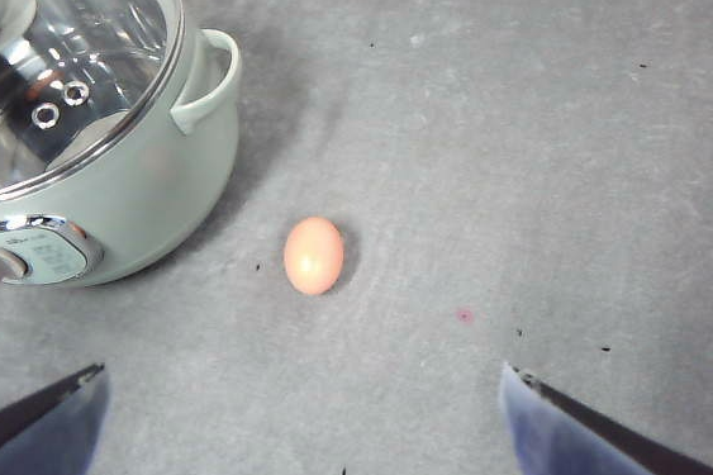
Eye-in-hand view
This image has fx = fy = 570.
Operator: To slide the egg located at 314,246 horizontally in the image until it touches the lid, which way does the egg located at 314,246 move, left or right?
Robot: left
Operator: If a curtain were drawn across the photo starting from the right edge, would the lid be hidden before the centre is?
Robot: no
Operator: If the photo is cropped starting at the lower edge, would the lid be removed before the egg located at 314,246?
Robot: no
